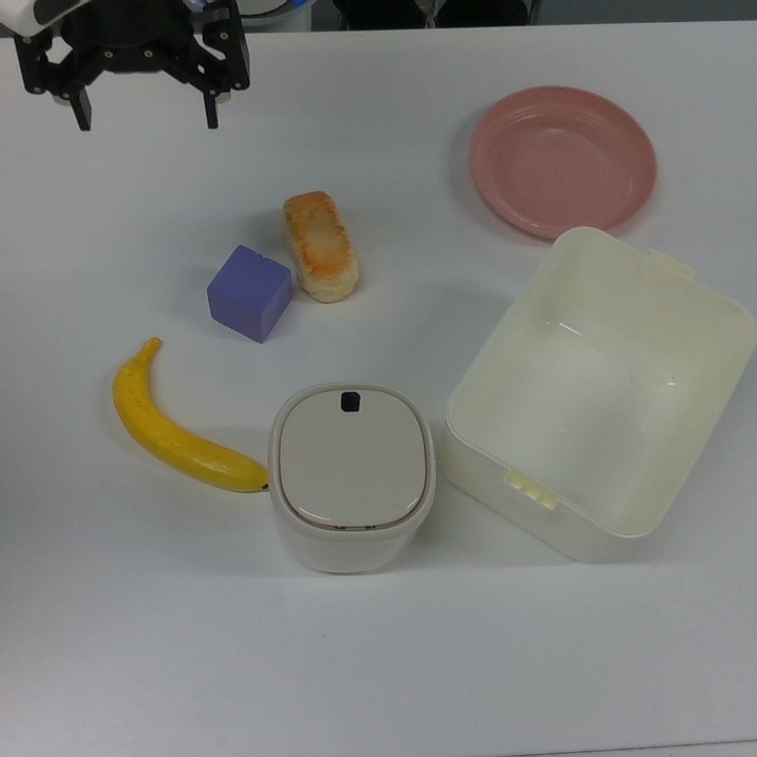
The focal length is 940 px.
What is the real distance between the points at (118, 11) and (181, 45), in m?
0.070
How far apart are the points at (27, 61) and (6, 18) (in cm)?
13.2
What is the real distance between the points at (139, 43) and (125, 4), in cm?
3.2
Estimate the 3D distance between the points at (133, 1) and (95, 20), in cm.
2.7
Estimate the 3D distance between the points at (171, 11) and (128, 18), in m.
0.035
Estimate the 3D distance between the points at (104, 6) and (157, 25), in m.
0.037
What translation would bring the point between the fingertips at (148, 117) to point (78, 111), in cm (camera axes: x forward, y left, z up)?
-2.5, 4.5, -0.3
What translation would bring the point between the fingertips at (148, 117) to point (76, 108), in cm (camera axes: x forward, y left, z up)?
-2.8, 4.6, -0.2
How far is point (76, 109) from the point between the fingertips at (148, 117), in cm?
5.4
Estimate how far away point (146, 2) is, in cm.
54.6
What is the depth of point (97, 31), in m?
0.557
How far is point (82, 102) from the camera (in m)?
0.667
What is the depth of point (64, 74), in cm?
64.4
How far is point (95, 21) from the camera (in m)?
0.550
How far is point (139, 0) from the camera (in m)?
0.541
